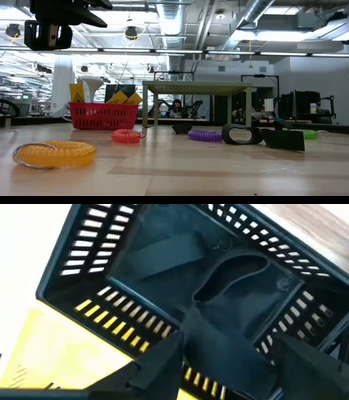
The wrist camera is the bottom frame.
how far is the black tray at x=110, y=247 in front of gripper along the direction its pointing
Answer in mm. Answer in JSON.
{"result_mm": 77}
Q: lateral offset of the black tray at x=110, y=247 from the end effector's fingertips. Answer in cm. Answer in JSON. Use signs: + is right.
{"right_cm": -7.9}
